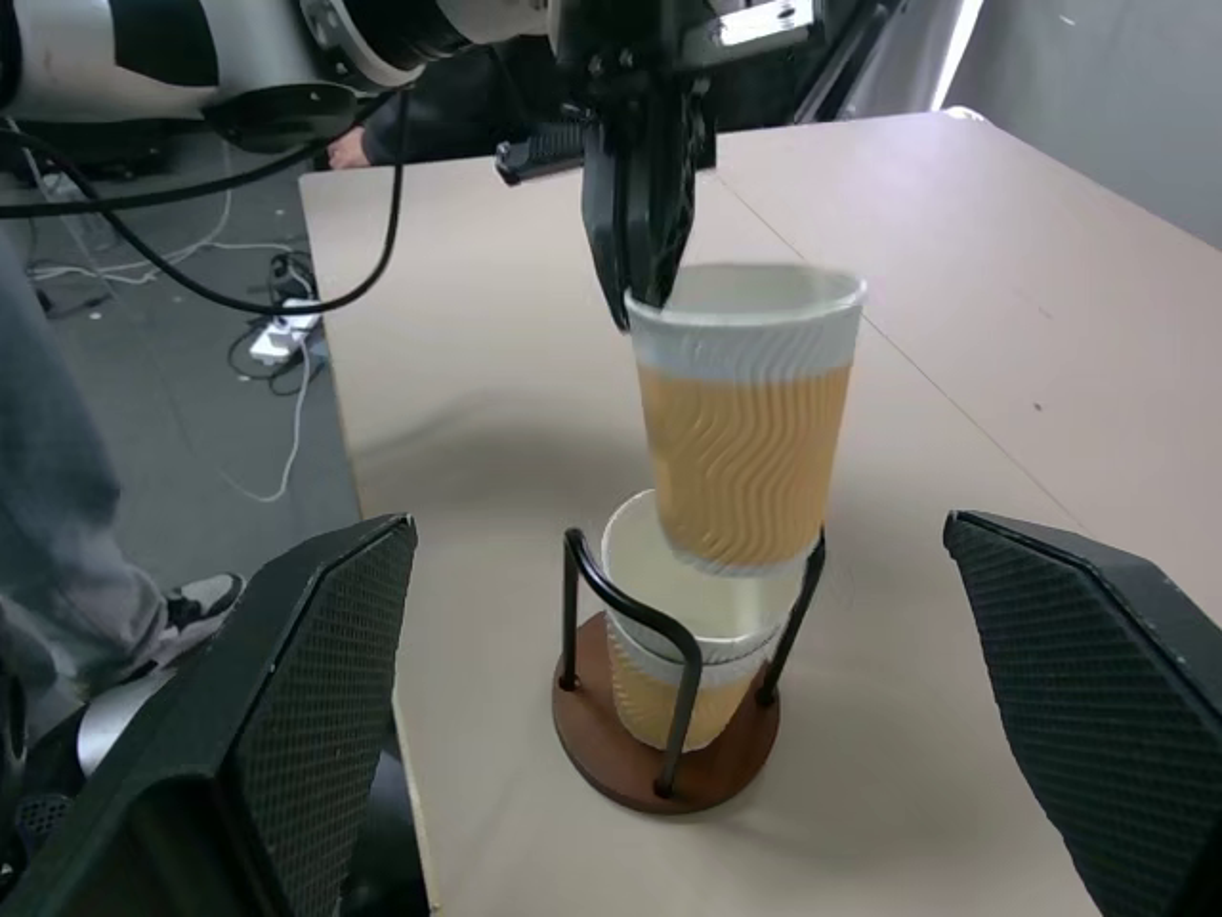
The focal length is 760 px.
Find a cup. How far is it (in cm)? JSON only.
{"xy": [745, 362], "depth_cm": 19.7}
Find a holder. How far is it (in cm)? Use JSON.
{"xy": [617, 765], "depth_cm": 31.8}
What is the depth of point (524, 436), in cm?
46.9
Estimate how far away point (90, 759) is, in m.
0.40
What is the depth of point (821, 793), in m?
0.32
